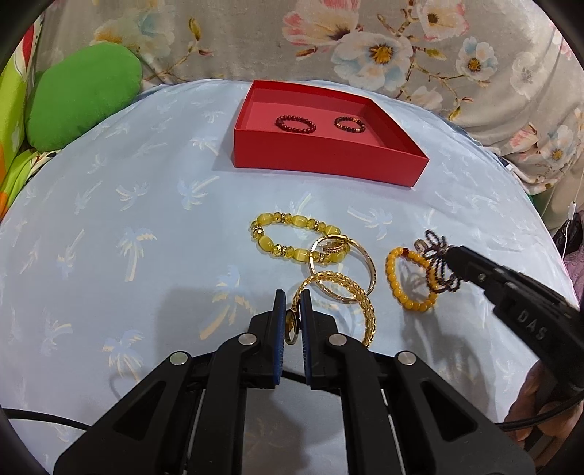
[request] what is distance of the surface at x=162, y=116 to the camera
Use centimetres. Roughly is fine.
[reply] 31 cm
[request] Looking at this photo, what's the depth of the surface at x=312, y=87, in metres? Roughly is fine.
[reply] 0.37 m
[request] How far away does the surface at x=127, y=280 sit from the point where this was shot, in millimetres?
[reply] 143 mm
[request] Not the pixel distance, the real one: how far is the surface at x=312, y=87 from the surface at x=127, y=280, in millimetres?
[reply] 430 mm
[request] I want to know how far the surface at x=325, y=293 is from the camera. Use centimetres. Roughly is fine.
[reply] 17 cm
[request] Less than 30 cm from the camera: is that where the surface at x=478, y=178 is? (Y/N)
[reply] N
